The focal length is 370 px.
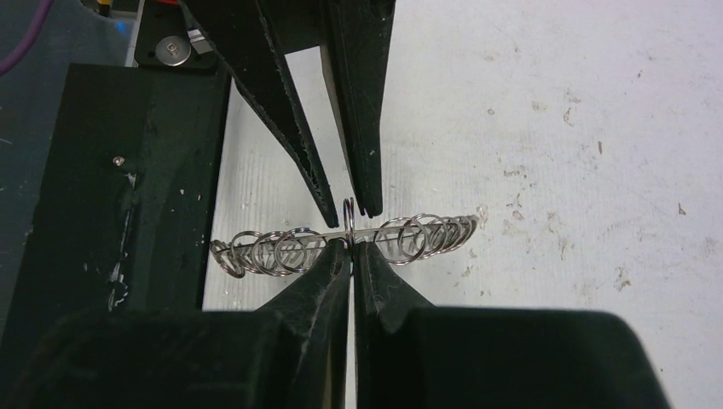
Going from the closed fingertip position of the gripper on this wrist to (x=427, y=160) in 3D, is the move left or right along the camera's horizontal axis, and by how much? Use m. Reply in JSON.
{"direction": "right", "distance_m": 0.064}

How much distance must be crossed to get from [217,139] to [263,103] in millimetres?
222

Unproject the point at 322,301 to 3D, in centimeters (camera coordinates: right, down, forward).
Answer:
(-0.8, 2.2, 8.5)

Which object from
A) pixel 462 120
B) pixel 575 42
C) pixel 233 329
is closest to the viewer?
pixel 233 329

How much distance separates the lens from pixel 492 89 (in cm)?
35.2

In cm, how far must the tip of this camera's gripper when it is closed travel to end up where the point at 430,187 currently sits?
18.9

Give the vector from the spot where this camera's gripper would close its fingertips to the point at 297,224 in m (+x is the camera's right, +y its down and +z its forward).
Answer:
(-0.048, -0.001, 0.156)

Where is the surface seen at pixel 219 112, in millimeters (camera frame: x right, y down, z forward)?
(-121, -80, 321)

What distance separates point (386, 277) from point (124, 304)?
10.31 inches

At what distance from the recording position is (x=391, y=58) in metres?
0.351

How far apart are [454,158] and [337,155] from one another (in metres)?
0.105

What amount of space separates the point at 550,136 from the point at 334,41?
0.980 feet

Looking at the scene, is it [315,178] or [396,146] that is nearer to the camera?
[315,178]

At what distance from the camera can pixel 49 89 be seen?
0.313m

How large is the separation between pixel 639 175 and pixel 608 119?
0.196 ft

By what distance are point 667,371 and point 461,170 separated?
237 mm

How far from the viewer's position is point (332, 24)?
4.28 inches

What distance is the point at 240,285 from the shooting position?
0.290 metres

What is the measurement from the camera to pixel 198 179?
30.6 centimetres

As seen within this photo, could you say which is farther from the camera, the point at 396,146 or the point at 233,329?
the point at 396,146

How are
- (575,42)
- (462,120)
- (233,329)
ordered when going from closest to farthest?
(233,329)
(462,120)
(575,42)

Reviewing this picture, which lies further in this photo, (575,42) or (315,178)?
(575,42)

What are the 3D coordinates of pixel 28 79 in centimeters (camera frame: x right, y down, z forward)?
(-28.3, -10.6, 31.3)

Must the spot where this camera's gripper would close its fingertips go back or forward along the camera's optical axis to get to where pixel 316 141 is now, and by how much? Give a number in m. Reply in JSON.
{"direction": "forward", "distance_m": 0.175}

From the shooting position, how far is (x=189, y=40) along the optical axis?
1.079 feet

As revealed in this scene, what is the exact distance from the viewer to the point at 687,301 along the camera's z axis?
31.9cm

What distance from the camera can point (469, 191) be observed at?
0.325 m
